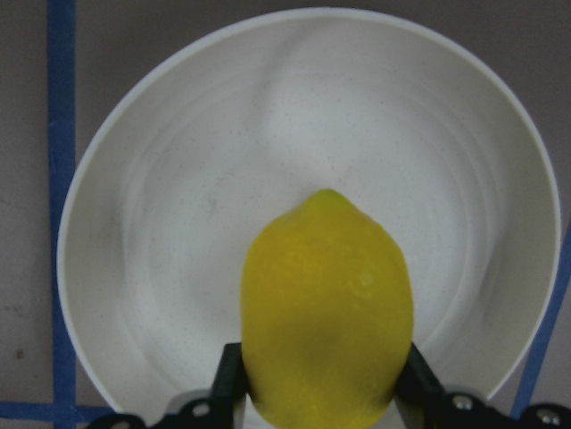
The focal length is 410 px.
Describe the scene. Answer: A yellow lemon is held between the dark fingers of a gripper, above or in a round white dish. The dish sits on a greyish surface marked with strips of blue tape.
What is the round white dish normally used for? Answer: Holding or serving food
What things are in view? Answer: A lemon, a white dish, a dark gripper and blue tape on a grey surface are in view.
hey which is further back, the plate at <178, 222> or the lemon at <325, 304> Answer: the plate
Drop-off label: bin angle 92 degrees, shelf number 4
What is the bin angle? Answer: The bin angle is 92 degrees.
